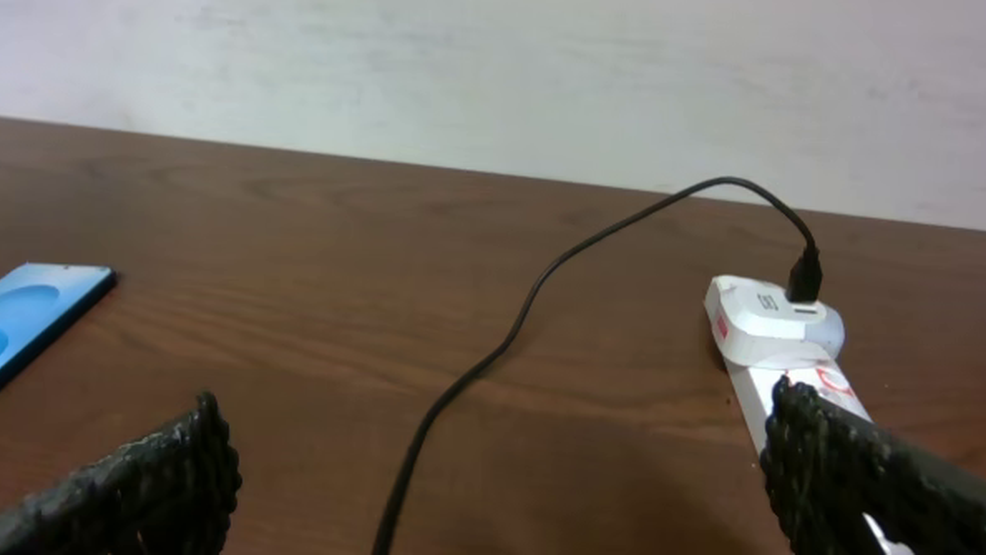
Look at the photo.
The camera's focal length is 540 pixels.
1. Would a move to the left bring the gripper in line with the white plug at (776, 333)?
No.
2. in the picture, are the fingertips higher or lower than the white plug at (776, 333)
Lower.
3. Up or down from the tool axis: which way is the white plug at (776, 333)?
down
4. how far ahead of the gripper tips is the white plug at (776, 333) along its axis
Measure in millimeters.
192
